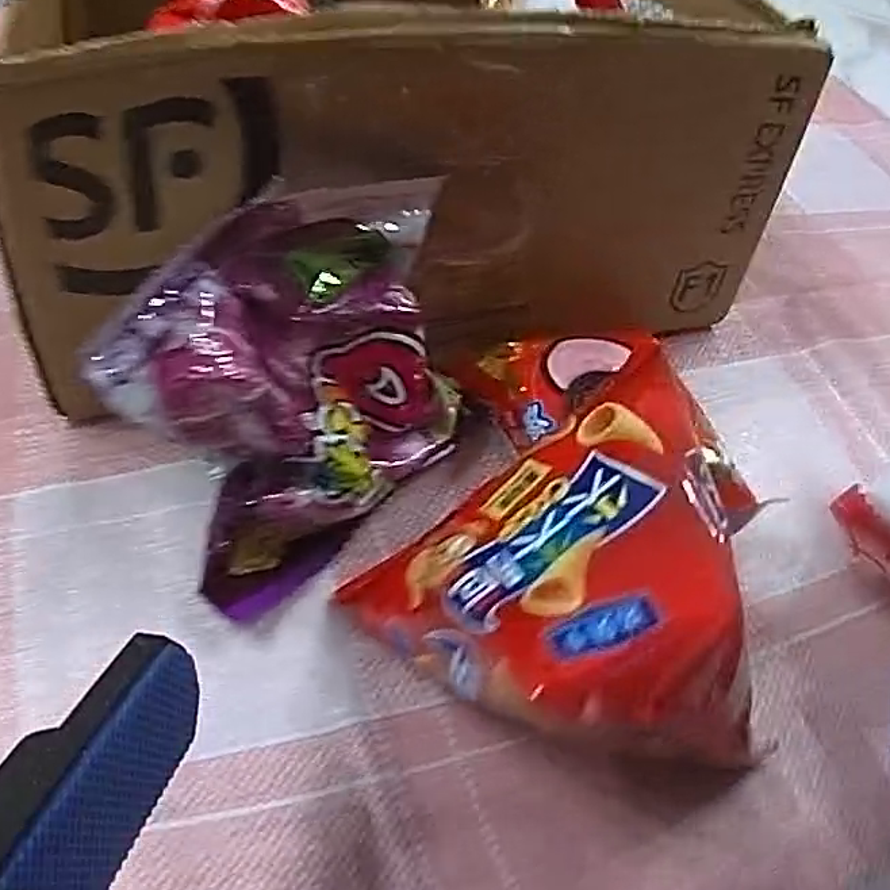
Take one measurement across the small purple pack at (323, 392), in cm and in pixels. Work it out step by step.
Actual size ≈ 8.0 cm
Edge pixels: (204, 235), (394, 485)
Size in pixels = sqrt((394 - 204)^2 + (485 - 235)^2) = 314 px
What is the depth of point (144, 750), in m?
0.091
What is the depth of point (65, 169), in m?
0.165
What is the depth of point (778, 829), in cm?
17.7
